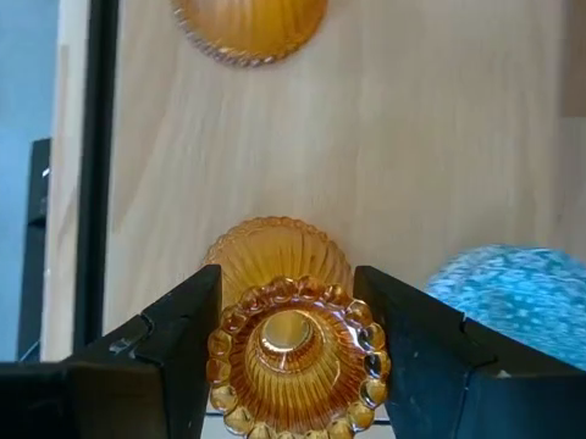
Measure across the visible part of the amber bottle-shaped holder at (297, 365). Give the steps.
True size: about 3.2 cm
Edge pixels: (217, 328), (381, 326)
Apparent size = sqrt((381 - 217)^2 + (328 - 326)^2) = 164 px
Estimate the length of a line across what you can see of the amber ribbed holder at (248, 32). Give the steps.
True size: about 5.1 cm
Edge pixels: (187, 33), (313, 33)
Apparent size = 313 - 187 = 126 px
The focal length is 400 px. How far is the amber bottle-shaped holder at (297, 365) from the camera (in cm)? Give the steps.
Distance from the camera = focal length * true size / apparent size = 400 * 3.2 / 164 = 7.8 cm
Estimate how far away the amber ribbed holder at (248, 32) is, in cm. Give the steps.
Distance from the camera = focal length * true size / apparent size = 400 * 5.1 / 126 = 16.2 cm
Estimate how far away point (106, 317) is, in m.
0.160
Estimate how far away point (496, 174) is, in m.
0.161
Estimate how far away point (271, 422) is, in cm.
7.7
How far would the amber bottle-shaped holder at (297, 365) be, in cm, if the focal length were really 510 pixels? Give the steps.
Distance from the camera = focal length * true size / apparent size = 510 * 3.2 / 164 = 10.0 cm
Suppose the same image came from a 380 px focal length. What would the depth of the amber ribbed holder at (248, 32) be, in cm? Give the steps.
Distance from the camera = focal length * true size / apparent size = 380 * 5.1 / 126 = 15.4 cm
